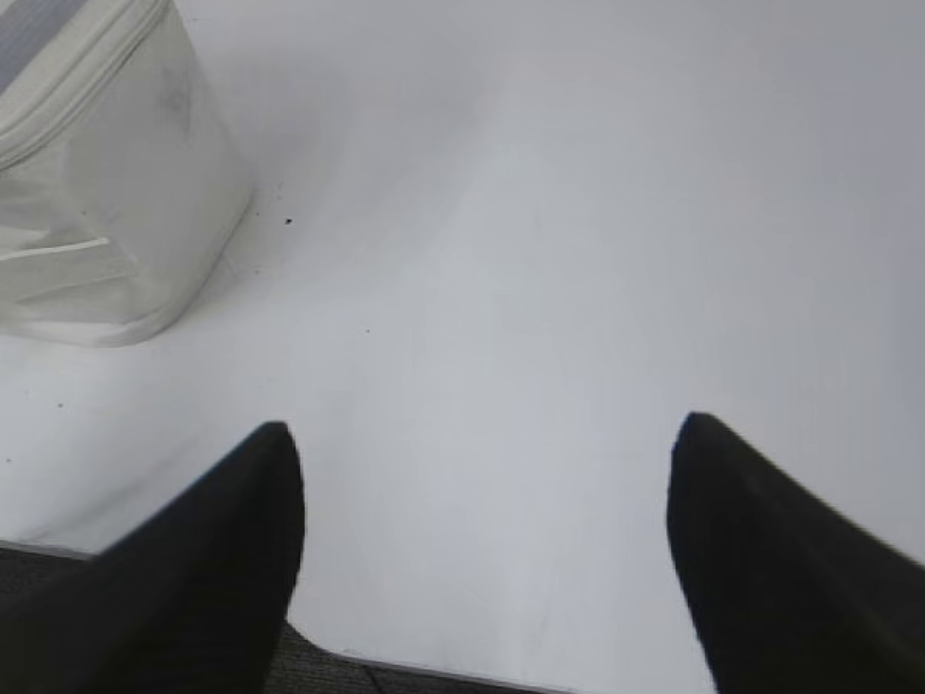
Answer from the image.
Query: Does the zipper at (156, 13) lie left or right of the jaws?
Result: Hmm, left.
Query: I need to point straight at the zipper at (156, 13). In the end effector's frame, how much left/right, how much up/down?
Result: It's 13.5 cm to the left and 5.9 cm up in the gripper's frame.
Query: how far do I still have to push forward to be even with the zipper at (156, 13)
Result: Roughly 24.9 cm.
